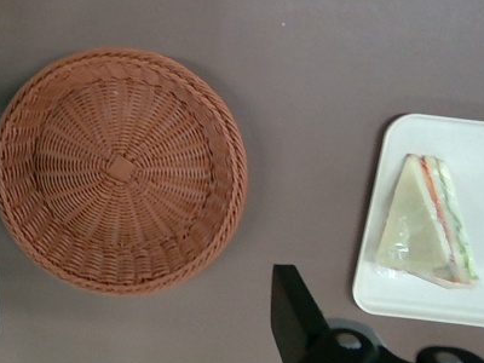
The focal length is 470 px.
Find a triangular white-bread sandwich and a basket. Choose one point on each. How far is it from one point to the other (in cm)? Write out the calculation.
Triangular white-bread sandwich: pixel (424, 242), depth ≈ 52.6 cm
Basket: pixel (119, 166), depth ≈ 56.9 cm
Difference in the image plane ≈ 35.8 cm
Depth difference = 56.9 - 52.6 = 4.3 cm
Total distance = √(difference in the image plane² + depth difference²) = √(35.8² + 4.3²) = 36.1 cm
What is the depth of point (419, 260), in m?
0.527
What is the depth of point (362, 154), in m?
0.572
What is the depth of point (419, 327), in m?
0.614
